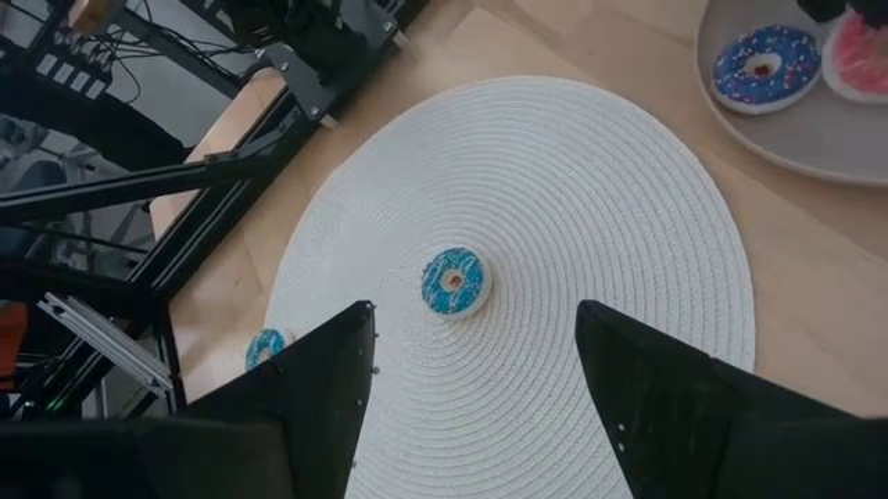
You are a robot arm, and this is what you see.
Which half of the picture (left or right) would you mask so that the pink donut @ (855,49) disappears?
right
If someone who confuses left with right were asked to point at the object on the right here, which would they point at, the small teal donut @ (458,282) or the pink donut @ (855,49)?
the small teal donut
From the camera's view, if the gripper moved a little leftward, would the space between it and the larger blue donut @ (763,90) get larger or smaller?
larger
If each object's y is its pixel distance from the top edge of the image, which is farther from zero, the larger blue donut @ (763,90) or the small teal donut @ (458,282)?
the small teal donut
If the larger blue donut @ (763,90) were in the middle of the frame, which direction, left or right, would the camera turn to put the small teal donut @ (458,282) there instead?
left
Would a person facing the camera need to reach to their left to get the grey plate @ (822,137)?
yes
